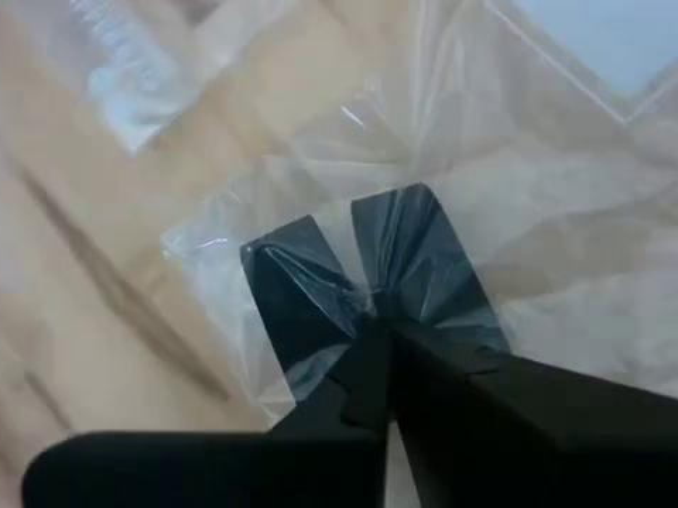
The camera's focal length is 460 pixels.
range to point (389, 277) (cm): 11.7
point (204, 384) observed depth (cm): 12.9
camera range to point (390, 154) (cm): 12.4
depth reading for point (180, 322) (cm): 13.2
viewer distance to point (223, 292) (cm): 13.0
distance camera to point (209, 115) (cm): 13.4
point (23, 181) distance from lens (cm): 14.4
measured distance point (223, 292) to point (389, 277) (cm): 4.7
